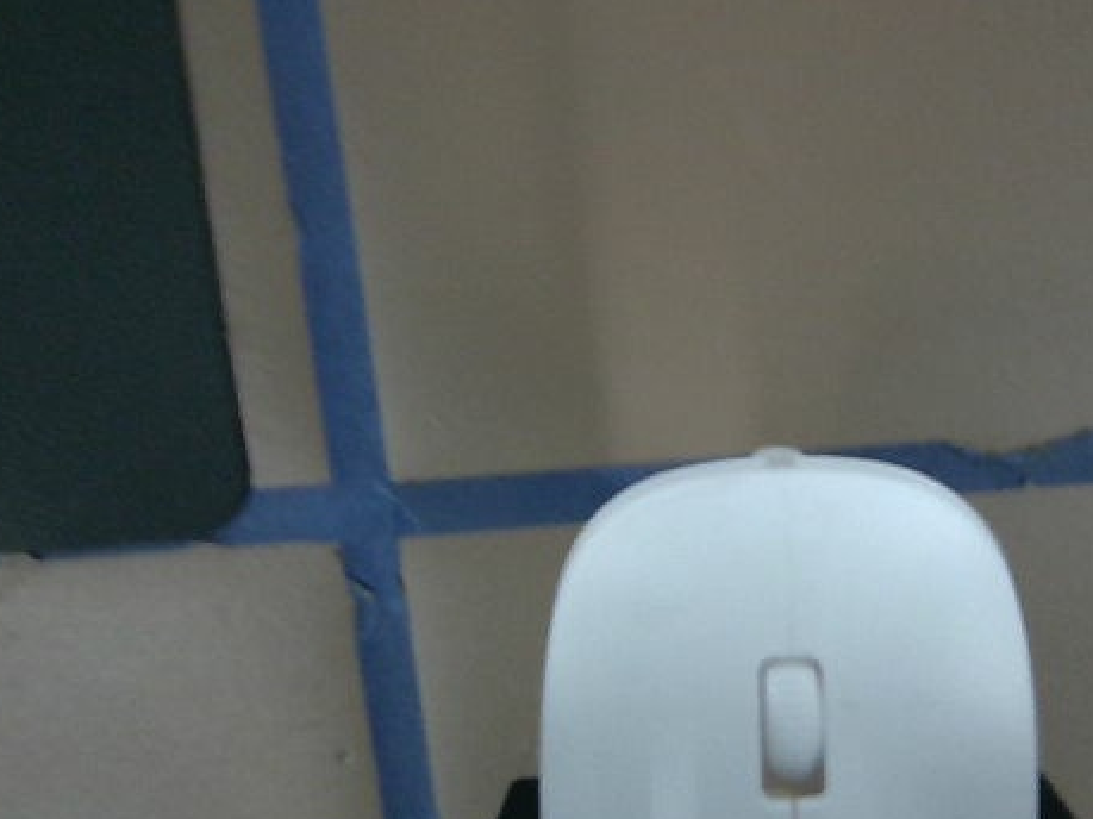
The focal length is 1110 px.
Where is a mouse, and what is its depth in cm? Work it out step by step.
Pixel: (791, 715)
Edges: (541, 724), (1034, 724)
Size in pixels = 1034 - 541 = 493 px
Actual size ≈ 5.9 cm
Distance from the camera = focal length × actual size / size in pixels = 1110 × 5.9 / 493 = 13.3 cm
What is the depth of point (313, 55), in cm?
17.5
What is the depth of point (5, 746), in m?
0.200
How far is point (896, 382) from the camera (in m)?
0.192
